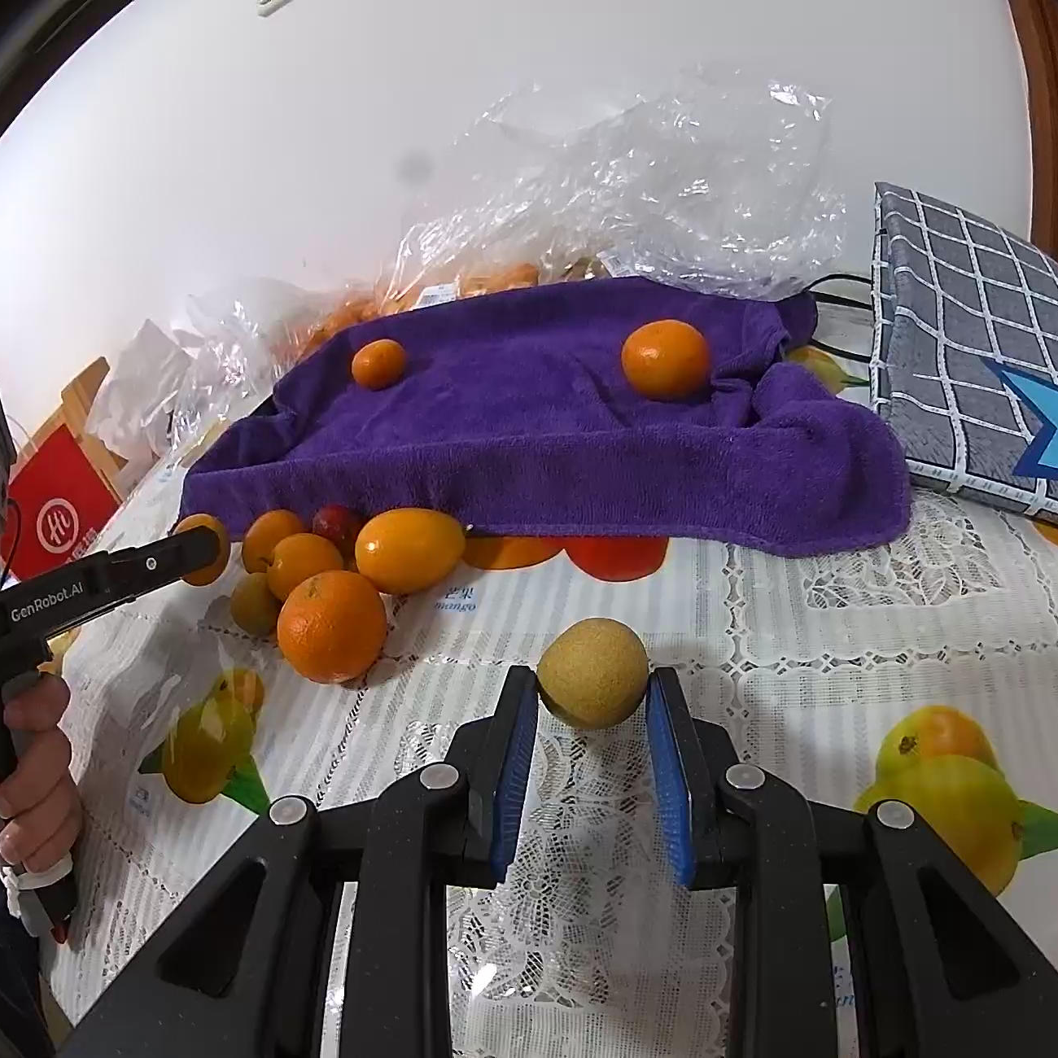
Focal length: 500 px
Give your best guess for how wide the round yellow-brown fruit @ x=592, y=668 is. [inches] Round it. approximately 1in
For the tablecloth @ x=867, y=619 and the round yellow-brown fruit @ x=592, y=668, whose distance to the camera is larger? the tablecloth
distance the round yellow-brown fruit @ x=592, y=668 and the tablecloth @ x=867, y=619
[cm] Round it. approximately 9cm
